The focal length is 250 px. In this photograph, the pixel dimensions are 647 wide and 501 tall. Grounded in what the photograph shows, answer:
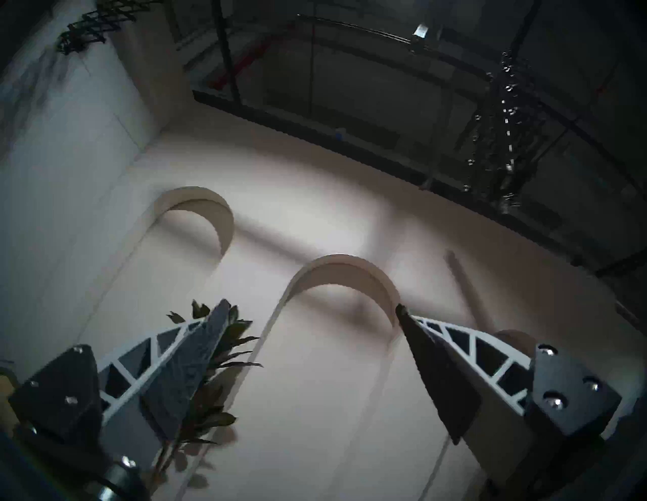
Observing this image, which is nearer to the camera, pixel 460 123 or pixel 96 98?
pixel 96 98

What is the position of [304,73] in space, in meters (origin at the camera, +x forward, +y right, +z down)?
(3.419, -0.180, -2.614)

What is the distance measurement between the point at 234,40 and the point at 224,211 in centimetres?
308.9

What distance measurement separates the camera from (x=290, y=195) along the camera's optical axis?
187.5cm

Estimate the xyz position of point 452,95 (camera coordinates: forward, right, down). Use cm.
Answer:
(265.2, 162.6, -184.9)

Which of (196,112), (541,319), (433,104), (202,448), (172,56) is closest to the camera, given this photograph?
(202,448)

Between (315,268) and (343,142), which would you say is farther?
(343,142)

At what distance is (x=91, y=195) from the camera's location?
1.652 metres

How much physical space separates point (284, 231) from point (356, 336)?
35.17 inches

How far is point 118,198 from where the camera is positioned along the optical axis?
70.06 inches

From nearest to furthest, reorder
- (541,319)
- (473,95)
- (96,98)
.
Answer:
(96,98) < (541,319) < (473,95)

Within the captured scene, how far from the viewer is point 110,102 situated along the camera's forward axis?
4.764 ft

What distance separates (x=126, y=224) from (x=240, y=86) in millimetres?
2590

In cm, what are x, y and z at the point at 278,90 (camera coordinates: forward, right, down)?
(384.4, -63.0, -261.5)

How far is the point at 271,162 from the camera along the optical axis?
1.989m

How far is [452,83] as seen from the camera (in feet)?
8.480

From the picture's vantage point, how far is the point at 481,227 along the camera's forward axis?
1.841 metres

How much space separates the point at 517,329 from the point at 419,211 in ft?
3.670

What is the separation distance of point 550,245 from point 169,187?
323.7 centimetres

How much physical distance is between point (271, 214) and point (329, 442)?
1.582 metres

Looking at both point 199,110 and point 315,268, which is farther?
point 199,110

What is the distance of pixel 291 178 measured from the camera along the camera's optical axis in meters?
1.936

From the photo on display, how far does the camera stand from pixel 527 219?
192.0cm
